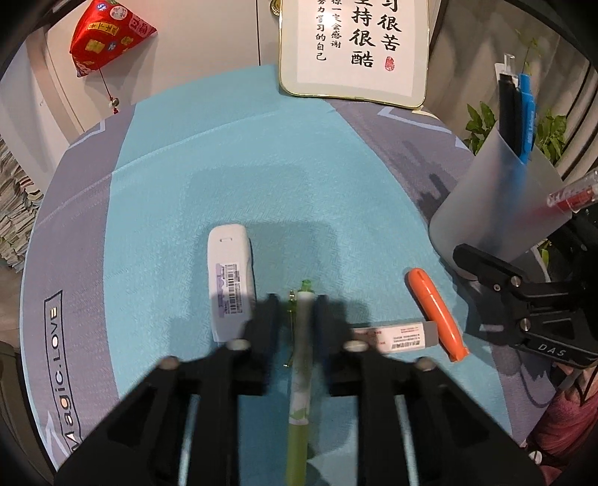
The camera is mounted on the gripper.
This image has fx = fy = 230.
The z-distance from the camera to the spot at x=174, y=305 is 12.2 centimetres.
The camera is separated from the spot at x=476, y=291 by 13.0 centimetres.
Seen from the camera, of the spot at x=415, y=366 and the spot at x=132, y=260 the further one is the spot at x=132, y=260.
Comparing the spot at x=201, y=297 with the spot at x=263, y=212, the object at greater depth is the spot at x=263, y=212.
